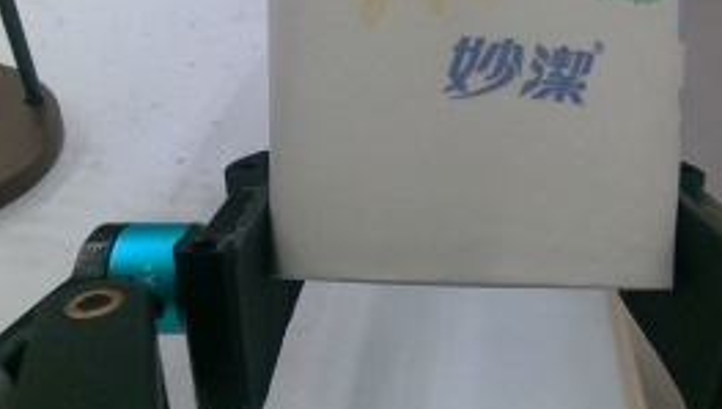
point 421,311 or the cup wall near 468,64 in front ... cup wall near 468,64
point 462,319 or point 569,48 farther away ... point 462,319
3D dist the cup wall near 468,64 to point 536,171 (cm) ... 1.7
true distance point 462,319 to point 421,311 (cm) ... 1.7
more distant of point 295,377 / point 536,171 ... point 295,377
sensor-to-point 347,111 distance (cm) ... 8.1
